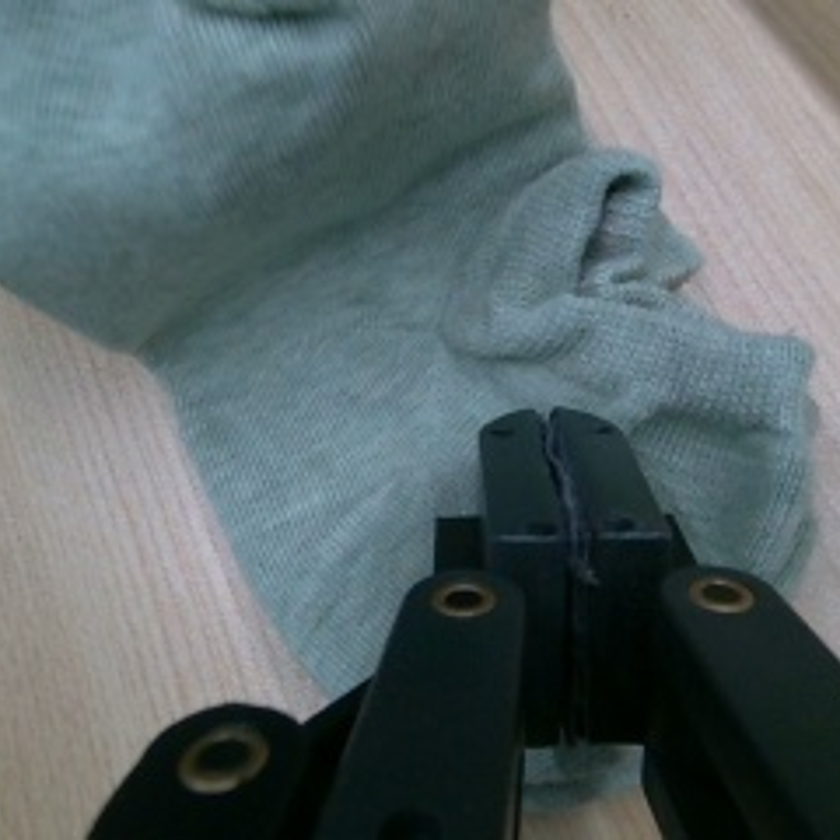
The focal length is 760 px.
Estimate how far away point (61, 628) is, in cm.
11.6
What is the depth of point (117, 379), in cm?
12.9
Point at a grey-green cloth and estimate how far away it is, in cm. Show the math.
Position in the image: (467, 260)
Opposite edges: (187, 432), (583, 132)
Span in pixels = sqrt((583 - 187)^2 + (432 - 132)^2) = 497 px
True span ≈ 7.5 cm
Depth = focal length * true span / span in pixels = 760 * 7.5 / 497 = 11.5 cm
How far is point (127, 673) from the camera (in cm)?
11.3
